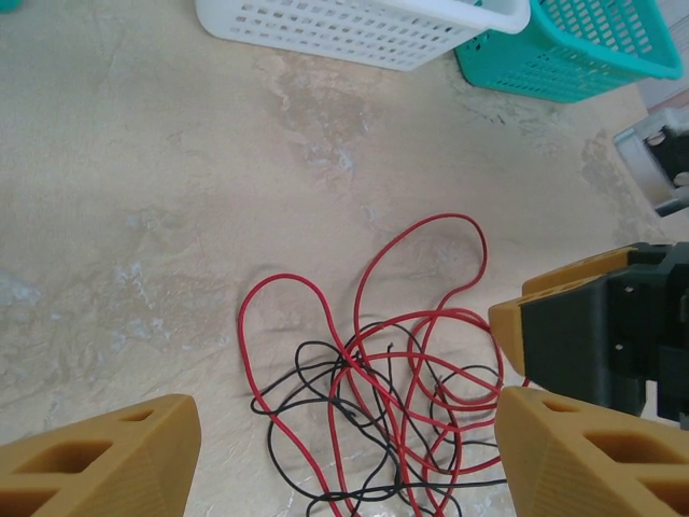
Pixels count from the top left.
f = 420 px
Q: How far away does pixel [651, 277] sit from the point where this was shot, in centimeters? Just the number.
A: 16
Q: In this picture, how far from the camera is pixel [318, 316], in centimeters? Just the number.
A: 27
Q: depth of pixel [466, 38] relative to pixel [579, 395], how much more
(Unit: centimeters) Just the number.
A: 14
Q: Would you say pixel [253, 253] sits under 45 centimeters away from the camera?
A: Yes
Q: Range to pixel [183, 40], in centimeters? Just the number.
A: 29
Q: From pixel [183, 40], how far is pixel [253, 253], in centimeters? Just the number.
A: 16
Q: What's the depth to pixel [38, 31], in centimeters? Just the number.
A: 24
